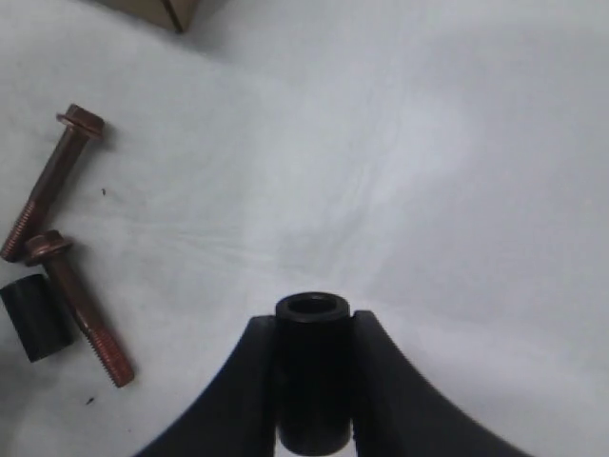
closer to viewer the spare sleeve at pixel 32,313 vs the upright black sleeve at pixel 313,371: The upright black sleeve.
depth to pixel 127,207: 214 mm.
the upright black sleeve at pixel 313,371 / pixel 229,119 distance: 144 mm.
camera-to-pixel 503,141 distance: 221 mm.
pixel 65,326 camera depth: 208 mm.
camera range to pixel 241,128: 218 mm.
